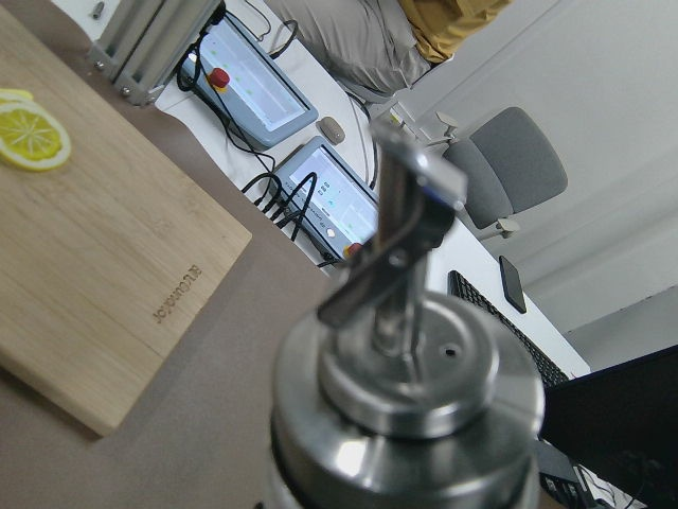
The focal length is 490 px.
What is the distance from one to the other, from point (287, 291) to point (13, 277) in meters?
0.26

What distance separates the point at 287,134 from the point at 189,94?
0.533 feet

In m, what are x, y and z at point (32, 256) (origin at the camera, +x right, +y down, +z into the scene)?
(-0.210, 0.002, 0.334)

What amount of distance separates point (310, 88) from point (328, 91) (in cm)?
6.9

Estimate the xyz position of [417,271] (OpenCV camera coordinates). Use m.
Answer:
(0.024, 0.006, 0.151)

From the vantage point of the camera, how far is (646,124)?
211.0 cm

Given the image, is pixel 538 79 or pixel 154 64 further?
pixel 538 79

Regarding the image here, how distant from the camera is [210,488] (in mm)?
357

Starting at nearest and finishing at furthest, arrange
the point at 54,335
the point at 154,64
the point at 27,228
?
the point at 54,335, the point at 27,228, the point at 154,64

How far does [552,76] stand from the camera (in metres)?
2.10

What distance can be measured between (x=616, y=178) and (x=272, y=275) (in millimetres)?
2243

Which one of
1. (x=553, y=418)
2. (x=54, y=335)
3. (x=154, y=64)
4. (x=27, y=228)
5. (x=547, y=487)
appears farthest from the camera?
(x=547, y=487)

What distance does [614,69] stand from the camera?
202.4 cm

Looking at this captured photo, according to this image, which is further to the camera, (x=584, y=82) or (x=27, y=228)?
(x=584, y=82)

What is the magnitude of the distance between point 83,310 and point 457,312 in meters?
0.27

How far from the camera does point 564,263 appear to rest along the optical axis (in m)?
2.25

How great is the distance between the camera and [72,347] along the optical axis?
323mm

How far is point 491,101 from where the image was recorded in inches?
87.85

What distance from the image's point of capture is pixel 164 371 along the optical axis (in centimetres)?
37.7

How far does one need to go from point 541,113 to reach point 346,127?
149.7 cm

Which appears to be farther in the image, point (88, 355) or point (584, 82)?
point (584, 82)

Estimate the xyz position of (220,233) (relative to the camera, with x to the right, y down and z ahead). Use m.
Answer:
(-0.114, -0.018, 0.467)

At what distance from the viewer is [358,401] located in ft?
0.51
